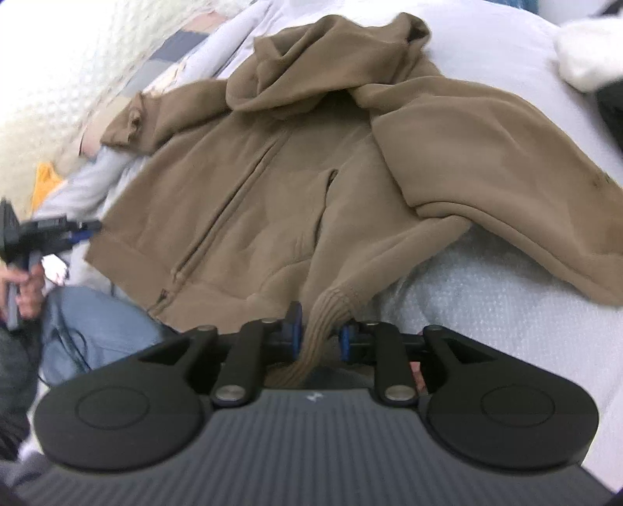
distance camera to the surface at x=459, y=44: 15.3 inches
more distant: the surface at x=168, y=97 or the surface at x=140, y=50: The surface at x=140, y=50
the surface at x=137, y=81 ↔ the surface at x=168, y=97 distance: 16.7 inches
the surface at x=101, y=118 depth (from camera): 26.9 inches
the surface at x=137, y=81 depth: 28.3 inches
